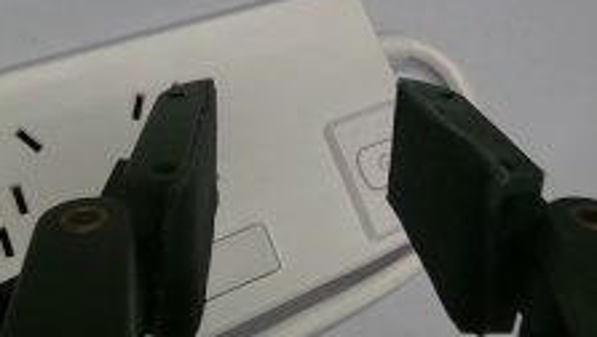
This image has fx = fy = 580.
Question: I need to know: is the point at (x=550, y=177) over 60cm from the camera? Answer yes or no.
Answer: No.

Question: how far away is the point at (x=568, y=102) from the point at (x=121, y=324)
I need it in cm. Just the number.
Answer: 23.2

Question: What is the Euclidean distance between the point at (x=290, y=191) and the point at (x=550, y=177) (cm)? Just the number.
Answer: 12.2

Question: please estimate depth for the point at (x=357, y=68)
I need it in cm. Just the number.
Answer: 18.5

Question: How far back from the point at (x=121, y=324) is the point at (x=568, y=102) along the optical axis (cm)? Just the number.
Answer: 18.6

